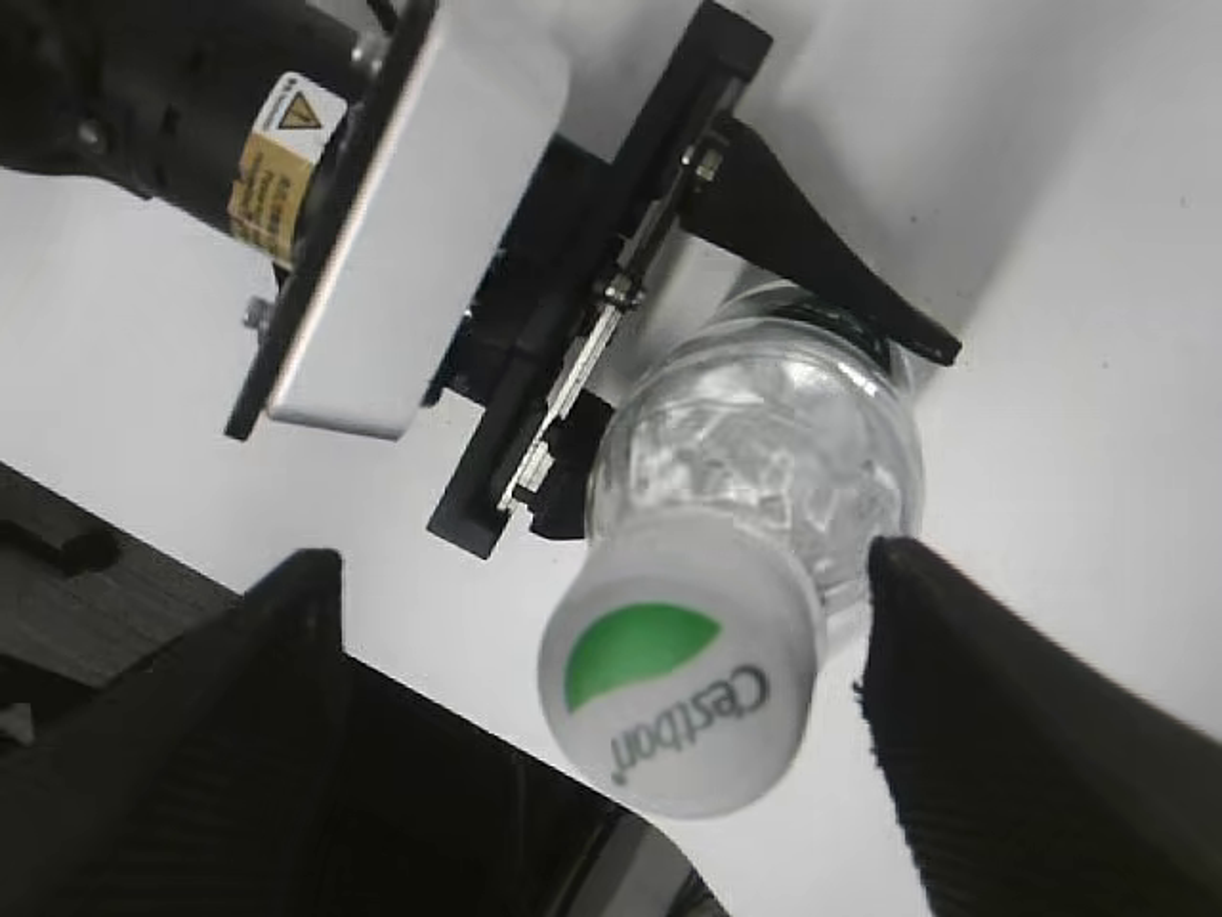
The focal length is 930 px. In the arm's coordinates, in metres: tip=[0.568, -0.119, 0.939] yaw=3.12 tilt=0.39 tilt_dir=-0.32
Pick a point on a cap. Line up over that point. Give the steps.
Cap: pixel (669, 690)
Where the gripper would land: (606, 620)
Gap right in the picture ~ 0.013 m
Gap up in the picture ~ 0.004 m
Picture right, in the arm's axes = (cos(yaw), sin(yaw)) = (cos(3.12), sin(3.12)) = (-1.000, 0.022)
Picture up, in the arm's axes = (-sin(yaw), cos(yaw)) = (-0.022, -1.000)
Move = gap right * picture right + gap up * picture up = 0.013 * (-1.000, 0.022) + 0.004 * (-0.022, -1.000) = (-0.013, -0.004) m
Goal = tip + move = (0.568, -0.119) + (-0.013, -0.004) = (0.555, -0.123) m
Length of the move = sqrt((-0.013)**2 + (-0.004)**2) = 0.014 m
Lined up to begin with (within 0.02 m)? 0.014 < 0.02, so yes
